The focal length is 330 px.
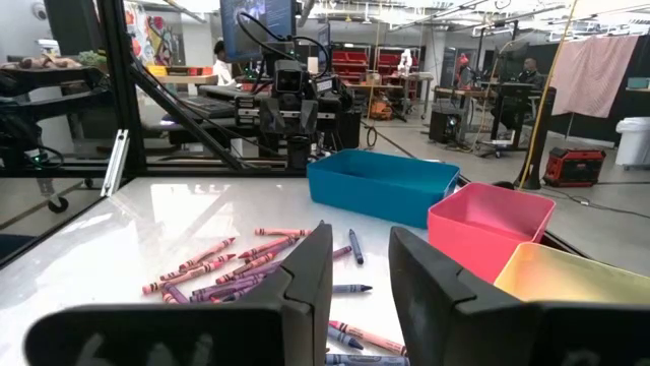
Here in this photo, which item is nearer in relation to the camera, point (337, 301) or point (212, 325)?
point (212, 325)

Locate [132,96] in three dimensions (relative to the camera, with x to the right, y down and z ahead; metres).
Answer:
(-0.312, -0.142, 0.526)

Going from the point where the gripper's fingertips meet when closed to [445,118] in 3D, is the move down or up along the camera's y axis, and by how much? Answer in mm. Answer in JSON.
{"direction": "up", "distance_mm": 662}

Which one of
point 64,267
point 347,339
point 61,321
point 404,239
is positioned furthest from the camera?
point 64,267

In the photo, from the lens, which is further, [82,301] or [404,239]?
[82,301]

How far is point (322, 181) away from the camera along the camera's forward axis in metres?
0.532

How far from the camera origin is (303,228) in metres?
0.446

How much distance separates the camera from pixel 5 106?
0.464 meters

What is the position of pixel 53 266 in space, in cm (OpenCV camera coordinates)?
(-28.4, 8.6, 33.8)

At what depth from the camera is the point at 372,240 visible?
1.368 ft

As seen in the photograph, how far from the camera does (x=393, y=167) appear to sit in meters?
0.665

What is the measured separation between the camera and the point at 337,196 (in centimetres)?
52.4

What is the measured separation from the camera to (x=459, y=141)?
3206mm

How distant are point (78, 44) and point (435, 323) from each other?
140.6cm

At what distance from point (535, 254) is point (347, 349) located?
20.5 cm

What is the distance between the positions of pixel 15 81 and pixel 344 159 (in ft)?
1.876

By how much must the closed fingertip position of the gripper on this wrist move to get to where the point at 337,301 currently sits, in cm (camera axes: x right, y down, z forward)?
(0.0, 9.0, 19.6)

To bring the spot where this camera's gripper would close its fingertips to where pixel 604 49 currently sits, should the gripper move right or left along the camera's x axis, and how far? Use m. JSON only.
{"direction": "right", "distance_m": 2.027}

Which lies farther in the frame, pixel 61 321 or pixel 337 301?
pixel 337 301

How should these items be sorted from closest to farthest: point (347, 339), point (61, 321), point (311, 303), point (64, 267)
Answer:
point (61, 321), point (311, 303), point (347, 339), point (64, 267)

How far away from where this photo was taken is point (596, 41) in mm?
2409

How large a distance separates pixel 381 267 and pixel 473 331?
0.323m

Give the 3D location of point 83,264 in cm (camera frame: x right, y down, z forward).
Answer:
(-25.6, 8.5, 34.3)

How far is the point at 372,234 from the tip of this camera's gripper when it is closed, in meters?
0.328

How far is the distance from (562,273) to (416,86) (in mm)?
3637

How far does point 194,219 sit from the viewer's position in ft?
1.448

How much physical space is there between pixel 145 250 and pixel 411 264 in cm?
36.9
